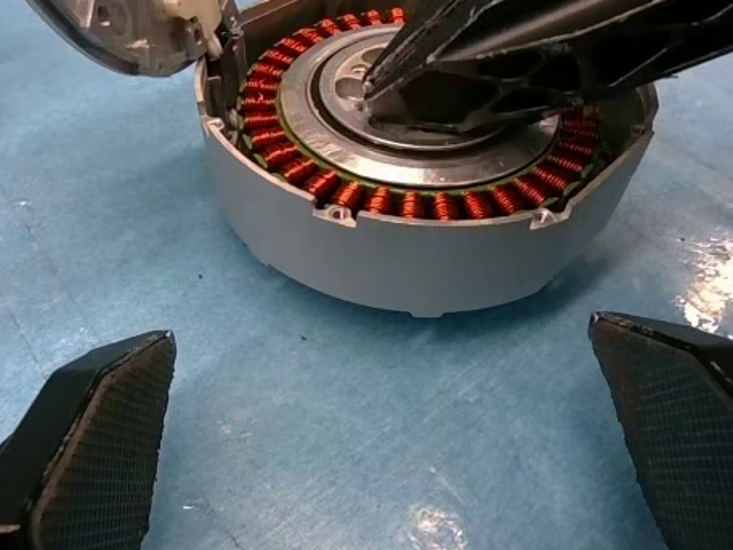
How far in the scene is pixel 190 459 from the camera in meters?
0.108

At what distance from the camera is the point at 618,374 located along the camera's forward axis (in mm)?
97

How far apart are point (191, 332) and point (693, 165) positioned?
13.2 cm

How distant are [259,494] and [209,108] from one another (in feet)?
0.244

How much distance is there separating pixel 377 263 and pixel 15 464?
6.2 cm

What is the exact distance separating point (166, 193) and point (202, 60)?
38 mm

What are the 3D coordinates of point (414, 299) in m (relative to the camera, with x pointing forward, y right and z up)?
(0.114, 0.008, -0.004)

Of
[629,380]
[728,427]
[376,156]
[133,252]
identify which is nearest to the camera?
[728,427]

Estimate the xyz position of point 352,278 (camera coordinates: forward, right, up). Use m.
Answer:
(0.112, -0.003, 0.000)

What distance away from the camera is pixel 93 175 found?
153 mm

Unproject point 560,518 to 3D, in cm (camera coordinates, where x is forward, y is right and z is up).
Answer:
(10.3, 3.1, -3.9)

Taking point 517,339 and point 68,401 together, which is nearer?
point 68,401

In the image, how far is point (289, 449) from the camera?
110 millimetres

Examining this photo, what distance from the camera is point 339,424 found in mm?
114

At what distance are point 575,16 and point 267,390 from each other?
81 millimetres

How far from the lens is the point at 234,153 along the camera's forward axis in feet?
0.351

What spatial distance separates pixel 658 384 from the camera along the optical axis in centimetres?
8.7

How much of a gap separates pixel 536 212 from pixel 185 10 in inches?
2.95

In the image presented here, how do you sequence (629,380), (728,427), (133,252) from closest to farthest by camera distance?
1. (728,427)
2. (629,380)
3. (133,252)

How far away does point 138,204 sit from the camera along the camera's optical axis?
0.147 meters

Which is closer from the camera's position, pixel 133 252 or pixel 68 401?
pixel 68 401

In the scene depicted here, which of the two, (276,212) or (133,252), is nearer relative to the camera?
(276,212)

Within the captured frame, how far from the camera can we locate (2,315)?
125 mm
